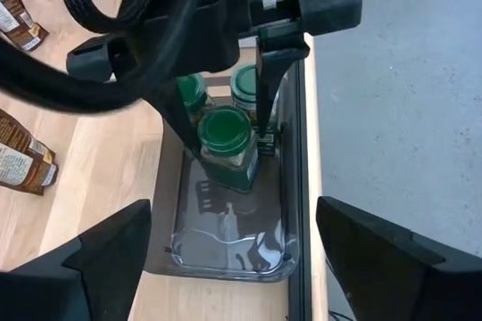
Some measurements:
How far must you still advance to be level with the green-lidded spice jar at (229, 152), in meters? 0.128m
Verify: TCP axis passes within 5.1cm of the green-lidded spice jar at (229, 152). yes
